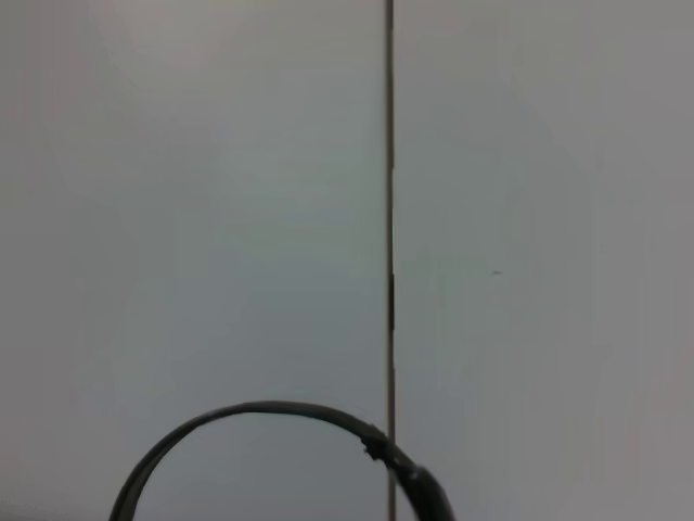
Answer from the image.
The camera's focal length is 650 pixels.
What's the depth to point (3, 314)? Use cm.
54.3 cm
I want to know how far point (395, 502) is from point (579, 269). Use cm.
21.8 cm
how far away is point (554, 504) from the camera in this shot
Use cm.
46.9 cm
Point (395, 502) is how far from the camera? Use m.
0.487 m
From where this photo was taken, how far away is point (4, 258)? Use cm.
54.5 cm
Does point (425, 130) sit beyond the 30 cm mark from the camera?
Yes
